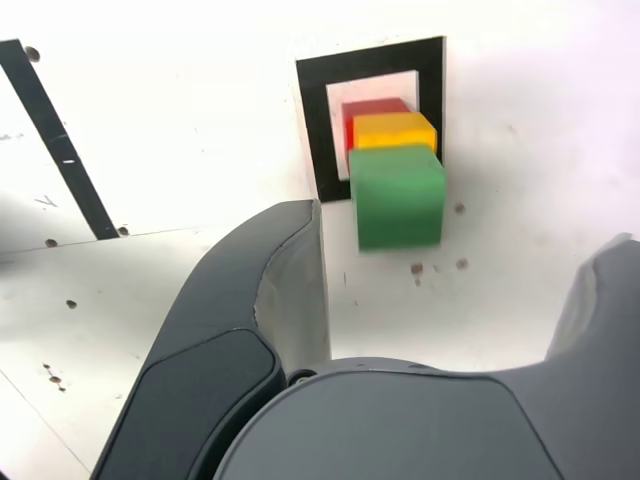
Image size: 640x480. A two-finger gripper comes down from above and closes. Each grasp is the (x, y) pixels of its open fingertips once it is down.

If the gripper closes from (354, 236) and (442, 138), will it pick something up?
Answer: Yes

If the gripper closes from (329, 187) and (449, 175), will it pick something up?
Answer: Yes

